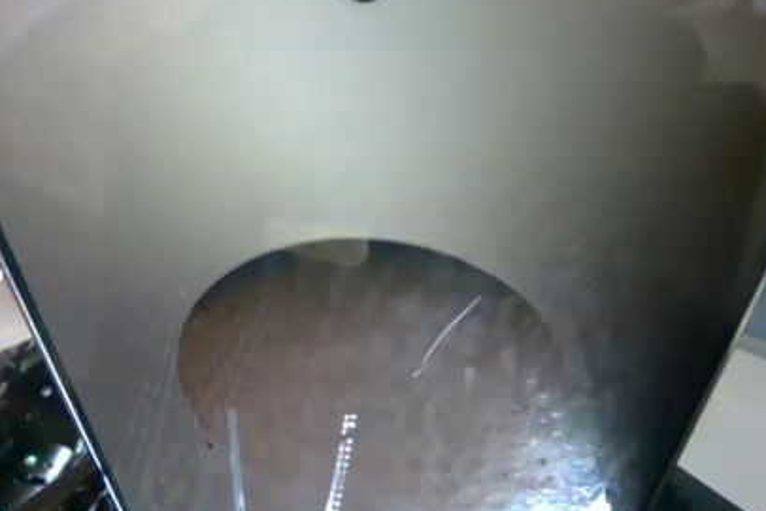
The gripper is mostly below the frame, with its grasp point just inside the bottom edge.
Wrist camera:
Q: What is the distance that the fingertips are from the phone near x=387, y=172?
A: 5.4 cm
